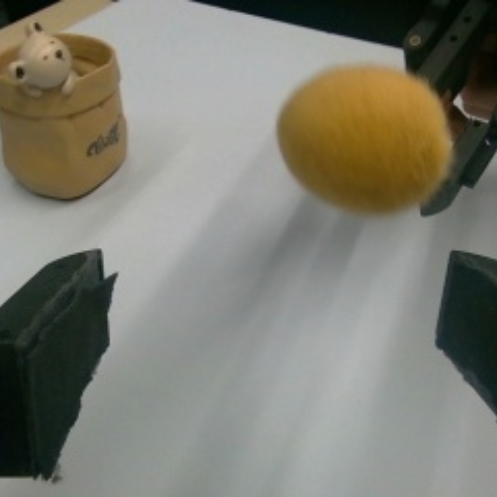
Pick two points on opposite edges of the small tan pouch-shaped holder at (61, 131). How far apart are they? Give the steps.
Actual span ≈ 7.4 cm
Edges: (1, 128), (121, 106)
Span in the image = √((121 - 1)² + (128 - 106)²) = 122 px
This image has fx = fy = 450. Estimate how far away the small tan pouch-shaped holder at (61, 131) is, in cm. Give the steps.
Distance from the camera = focal length · actual span / span in the image = 450 · 7.4 / 122 = 27.3 cm
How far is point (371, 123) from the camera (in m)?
0.16
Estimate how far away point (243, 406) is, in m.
0.21
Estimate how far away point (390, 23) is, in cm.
52.2
